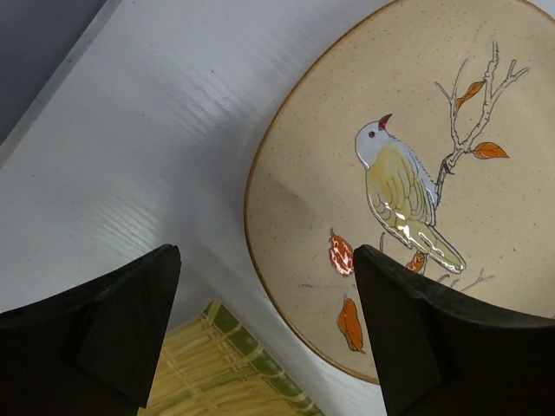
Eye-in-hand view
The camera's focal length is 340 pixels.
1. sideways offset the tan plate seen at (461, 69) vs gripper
Probably 99 millimeters to the right.
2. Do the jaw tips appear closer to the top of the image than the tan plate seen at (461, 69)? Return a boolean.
False.
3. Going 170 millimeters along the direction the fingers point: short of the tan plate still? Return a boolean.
False
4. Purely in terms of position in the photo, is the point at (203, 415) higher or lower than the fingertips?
The point at (203, 415) is lower in the photo.
